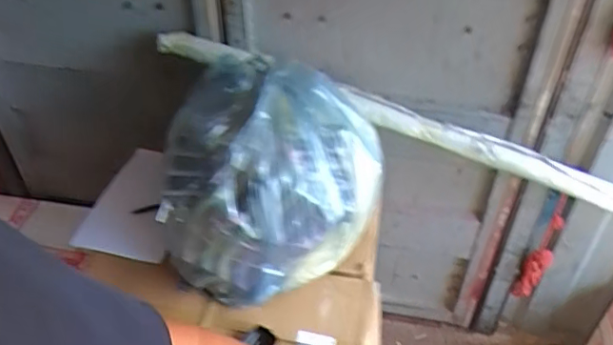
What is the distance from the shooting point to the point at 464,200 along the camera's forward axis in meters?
1.26

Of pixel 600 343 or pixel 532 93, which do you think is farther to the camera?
pixel 600 343

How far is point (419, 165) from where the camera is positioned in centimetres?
116.6

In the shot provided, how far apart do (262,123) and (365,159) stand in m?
0.18

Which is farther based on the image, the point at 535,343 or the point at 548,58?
the point at 535,343

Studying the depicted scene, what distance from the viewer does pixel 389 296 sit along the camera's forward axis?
152.0 centimetres

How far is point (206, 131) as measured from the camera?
0.84 meters

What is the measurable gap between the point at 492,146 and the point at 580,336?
0.73 m

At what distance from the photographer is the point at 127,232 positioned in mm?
1127

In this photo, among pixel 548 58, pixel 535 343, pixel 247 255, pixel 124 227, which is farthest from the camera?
pixel 535 343

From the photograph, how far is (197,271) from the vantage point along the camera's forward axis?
0.92 metres

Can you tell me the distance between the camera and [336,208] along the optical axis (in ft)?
2.79

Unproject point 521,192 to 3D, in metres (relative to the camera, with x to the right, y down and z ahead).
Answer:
(0.466, 0.042, 1.165)

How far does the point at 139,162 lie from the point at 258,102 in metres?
0.42

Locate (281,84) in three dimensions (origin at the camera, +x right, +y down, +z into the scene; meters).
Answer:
(-0.038, -0.133, 0.810)

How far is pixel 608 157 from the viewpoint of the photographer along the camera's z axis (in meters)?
1.10

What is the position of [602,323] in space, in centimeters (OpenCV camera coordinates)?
(75.9, 38.8, 137.8)

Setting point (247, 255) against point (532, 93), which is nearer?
point (247, 255)

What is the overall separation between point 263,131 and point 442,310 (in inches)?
37.00

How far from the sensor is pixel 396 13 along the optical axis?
1122mm

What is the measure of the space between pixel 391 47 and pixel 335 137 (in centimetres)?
43.3

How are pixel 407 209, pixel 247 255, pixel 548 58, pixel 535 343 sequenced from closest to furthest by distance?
pixel 247 255, pixel 548 58, pixel 407 209, pixel 535 343

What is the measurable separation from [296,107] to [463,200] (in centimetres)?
60.9
